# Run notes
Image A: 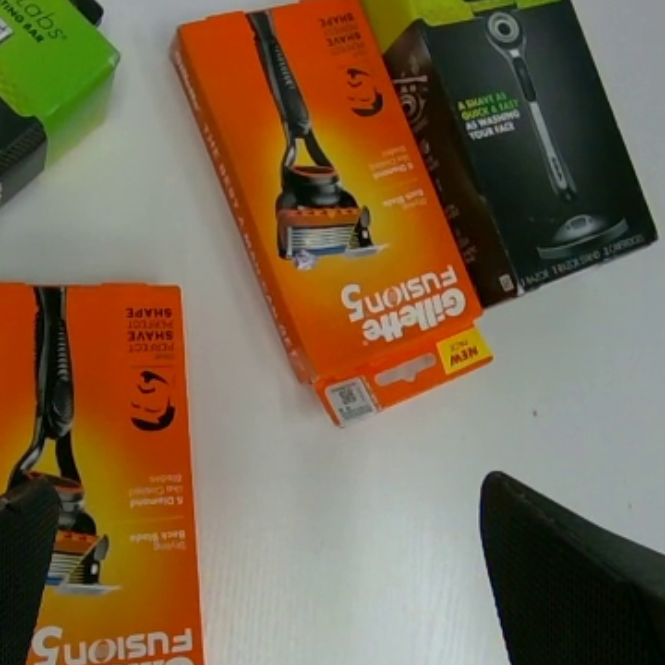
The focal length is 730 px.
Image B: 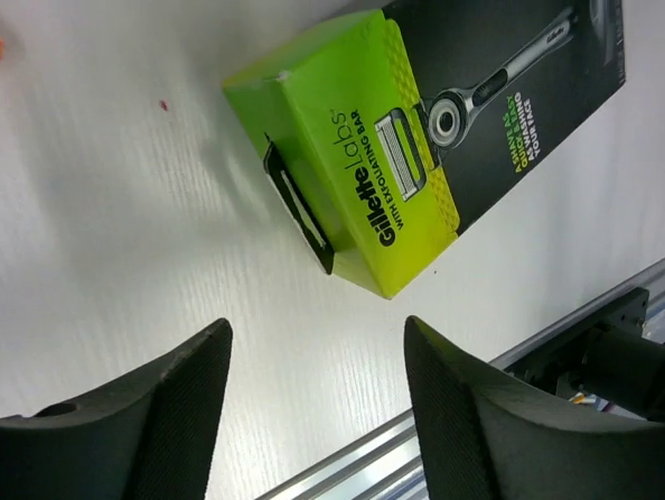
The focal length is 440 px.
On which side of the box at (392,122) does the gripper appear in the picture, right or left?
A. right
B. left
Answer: B
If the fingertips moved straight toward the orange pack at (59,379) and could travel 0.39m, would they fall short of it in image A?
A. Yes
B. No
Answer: B
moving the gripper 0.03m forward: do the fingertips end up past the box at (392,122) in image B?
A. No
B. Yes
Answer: A
